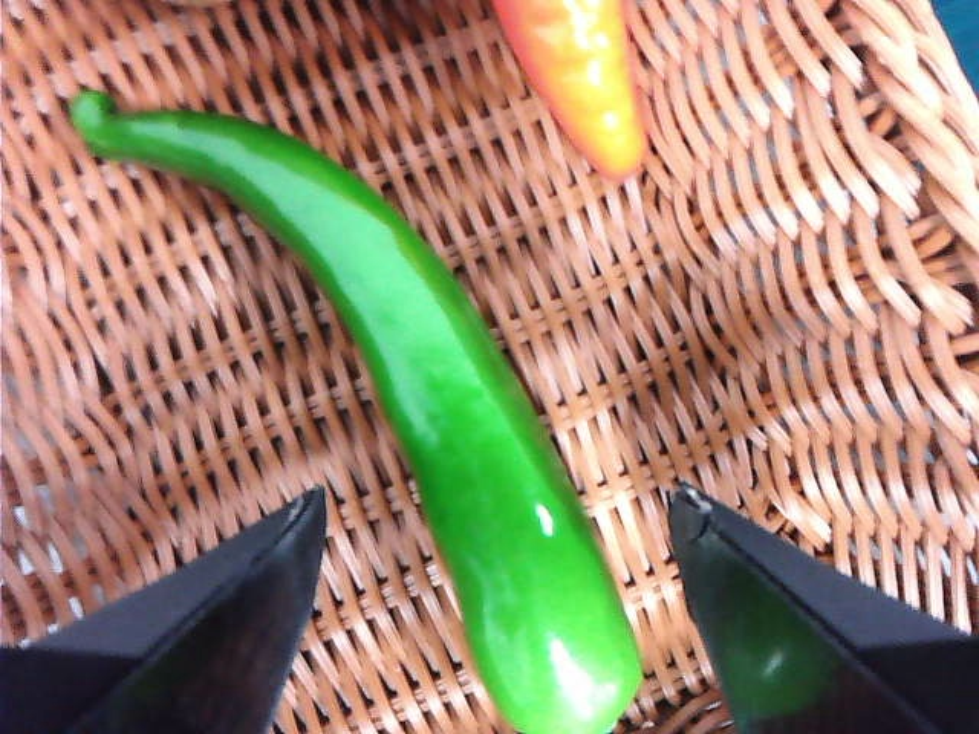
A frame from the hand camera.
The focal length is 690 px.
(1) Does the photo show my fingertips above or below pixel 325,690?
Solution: above
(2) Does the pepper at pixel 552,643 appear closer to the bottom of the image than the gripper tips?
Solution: yes
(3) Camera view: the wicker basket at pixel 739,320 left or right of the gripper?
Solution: right
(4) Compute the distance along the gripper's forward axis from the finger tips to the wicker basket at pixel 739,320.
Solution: 3.1 centimeters
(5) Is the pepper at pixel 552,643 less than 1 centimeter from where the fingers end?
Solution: no
